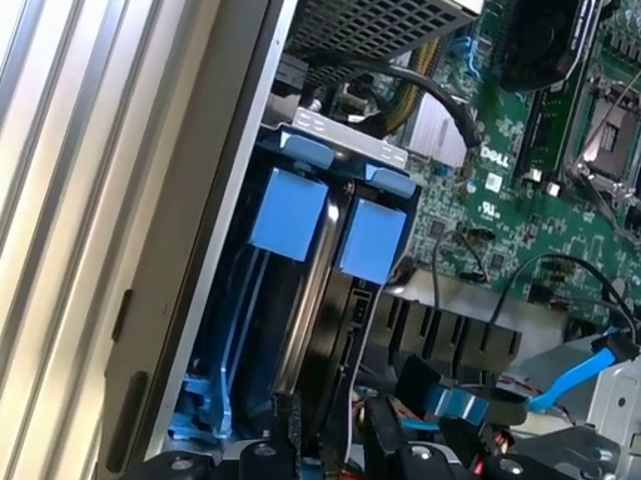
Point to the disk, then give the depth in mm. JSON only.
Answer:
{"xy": [312, 331], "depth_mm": 172}

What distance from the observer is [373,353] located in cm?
24.6

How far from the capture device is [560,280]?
0.388 m

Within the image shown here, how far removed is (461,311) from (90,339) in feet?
0.860

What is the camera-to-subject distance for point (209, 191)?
0.139m

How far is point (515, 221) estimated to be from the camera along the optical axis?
0.375 m

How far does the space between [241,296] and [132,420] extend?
0.057 m

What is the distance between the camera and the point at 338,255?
16.9 cm

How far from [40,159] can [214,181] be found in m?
0.185

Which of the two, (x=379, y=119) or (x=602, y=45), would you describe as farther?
(x=602, y=45)

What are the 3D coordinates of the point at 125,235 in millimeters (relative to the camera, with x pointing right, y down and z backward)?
(-118, -3, -292)

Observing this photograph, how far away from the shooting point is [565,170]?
0.389 meters

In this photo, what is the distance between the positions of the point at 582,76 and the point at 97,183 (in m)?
0.345

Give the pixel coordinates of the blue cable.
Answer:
(581, 370)

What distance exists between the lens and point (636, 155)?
41.8 cm

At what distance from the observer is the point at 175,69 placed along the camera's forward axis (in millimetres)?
295

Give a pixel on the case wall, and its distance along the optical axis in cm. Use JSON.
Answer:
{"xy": [205, 295], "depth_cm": 13.9}

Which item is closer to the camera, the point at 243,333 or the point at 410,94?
the point at 243,333

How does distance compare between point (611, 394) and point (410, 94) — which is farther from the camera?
point (611, 394)

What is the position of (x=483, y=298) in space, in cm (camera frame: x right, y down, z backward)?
(12.5, 4.5, -38.7)
